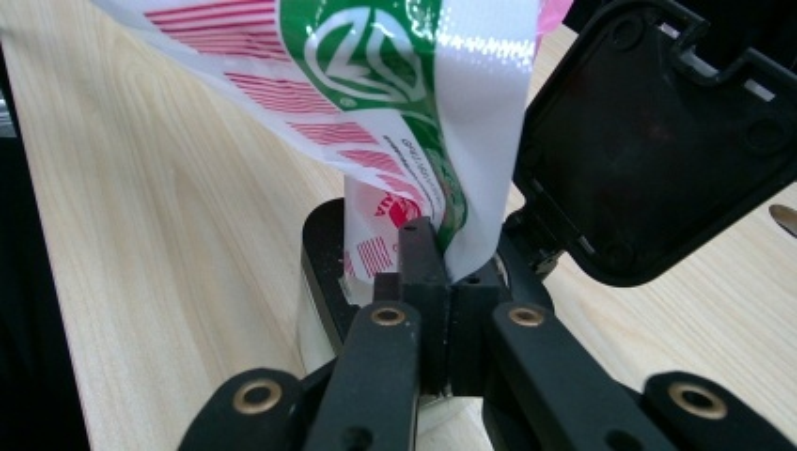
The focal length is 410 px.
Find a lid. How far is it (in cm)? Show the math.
Pixel: (656, 155)
Opposite edges: (551, 75), (744, 212)
Apparent span = √((744 - 551)² + (212 - 75)²) = 237 px
Actual span ≈ 7.3 cm
Depth = focal length · actual span / apparent span = 410 · 7.3 / 237 = 12.6 cm
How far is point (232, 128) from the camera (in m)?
0.28
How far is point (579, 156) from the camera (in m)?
0.14
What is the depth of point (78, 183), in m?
0.22
